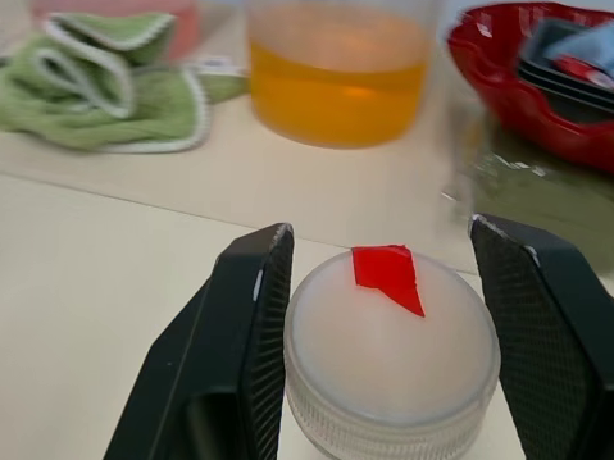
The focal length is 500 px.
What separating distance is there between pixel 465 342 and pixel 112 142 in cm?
36.8

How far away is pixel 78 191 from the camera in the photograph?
0.360 metres

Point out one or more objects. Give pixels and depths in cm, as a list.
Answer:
- white cap (391, 359): 7.6 cm

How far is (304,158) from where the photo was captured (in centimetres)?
41.2

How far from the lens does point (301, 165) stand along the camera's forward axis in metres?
0.405

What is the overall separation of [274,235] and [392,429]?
36mm

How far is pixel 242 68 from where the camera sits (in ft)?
1.576

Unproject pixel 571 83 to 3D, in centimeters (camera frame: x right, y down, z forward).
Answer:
(17.5, -9.7, 31.8)

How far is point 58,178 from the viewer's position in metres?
0.367

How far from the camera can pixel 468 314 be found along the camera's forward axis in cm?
8.1

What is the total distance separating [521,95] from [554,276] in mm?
242

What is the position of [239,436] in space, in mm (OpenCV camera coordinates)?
(-8, 24, 62)

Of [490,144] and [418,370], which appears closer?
[418,370]

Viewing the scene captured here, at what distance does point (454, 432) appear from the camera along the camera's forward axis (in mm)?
72

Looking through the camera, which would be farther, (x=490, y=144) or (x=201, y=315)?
(x=490, y=144)

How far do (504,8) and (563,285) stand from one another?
40.9 centimetres

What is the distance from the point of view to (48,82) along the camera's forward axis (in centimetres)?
38.4

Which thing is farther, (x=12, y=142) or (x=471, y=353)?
(x=12, y=142)
